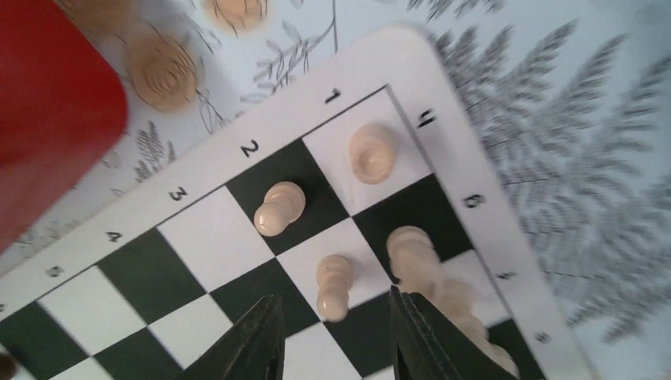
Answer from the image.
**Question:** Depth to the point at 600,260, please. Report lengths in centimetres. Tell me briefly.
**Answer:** From the lens, the point at 600,260 is about 13.8 centimetres away.

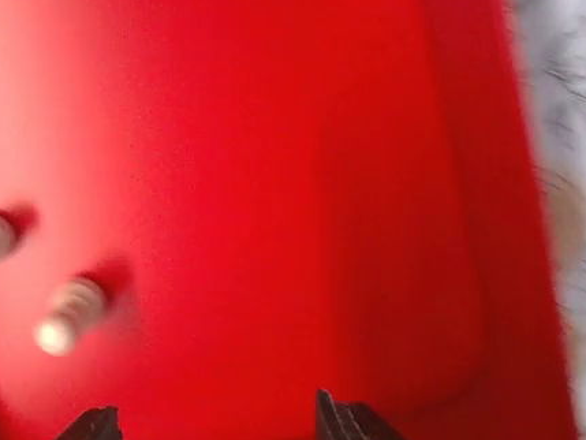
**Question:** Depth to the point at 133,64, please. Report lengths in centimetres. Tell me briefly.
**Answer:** From the lens, the point at 133,64 is about 15.6 centimetres away.

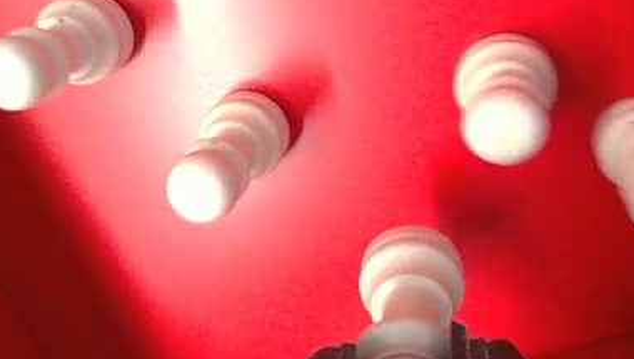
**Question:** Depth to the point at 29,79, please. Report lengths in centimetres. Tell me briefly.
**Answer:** From the lens, the point at 29,79 is about 10.9 centimetres away.

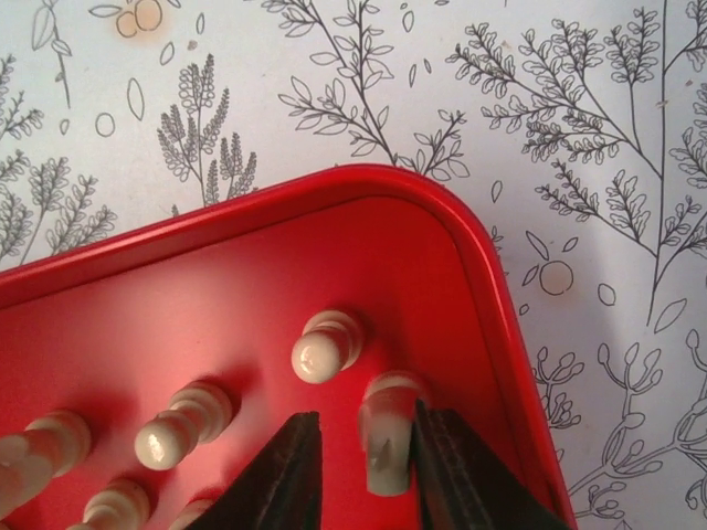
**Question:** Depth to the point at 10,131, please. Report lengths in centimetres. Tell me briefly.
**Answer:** From the lens, the point at 10,131 is about 13.5 centimetres away.

